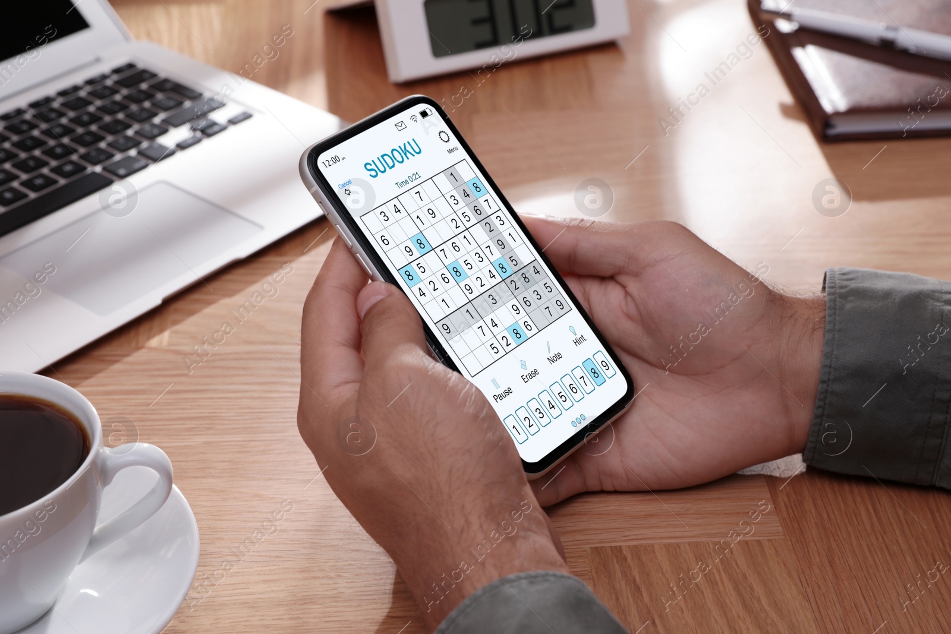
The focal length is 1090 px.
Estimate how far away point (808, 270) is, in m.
0.441
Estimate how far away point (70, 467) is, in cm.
30.4
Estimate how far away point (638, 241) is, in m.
0.394
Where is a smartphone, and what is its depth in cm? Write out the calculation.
Location: (469, 275)
Edges: (352, 126), (600, 448)
Size in pixels = sqrt((600 - 352)^2 + (448 - 126)^2) = 406 px
True size ≈ 14.0 cm
Distance from the camera = focal length * true size / size in pixels = 1090 * 14.0 / 406 = 37.6 cm
